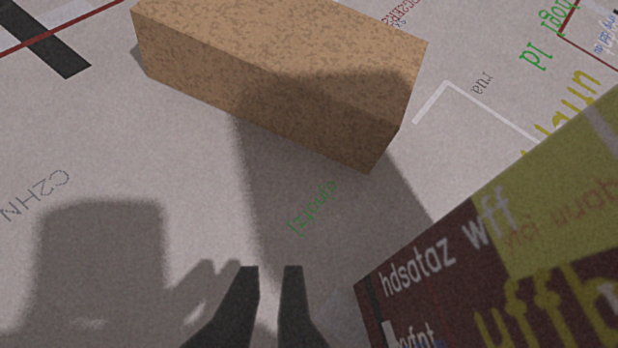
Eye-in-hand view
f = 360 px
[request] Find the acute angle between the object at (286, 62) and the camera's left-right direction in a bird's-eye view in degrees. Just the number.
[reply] 22
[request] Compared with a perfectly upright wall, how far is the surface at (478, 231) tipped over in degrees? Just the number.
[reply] 0
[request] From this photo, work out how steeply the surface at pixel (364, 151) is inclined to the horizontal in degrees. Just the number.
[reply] 90
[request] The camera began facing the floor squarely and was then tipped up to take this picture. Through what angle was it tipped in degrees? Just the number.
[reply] 32
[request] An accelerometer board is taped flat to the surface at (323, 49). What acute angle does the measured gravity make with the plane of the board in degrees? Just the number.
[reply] 90
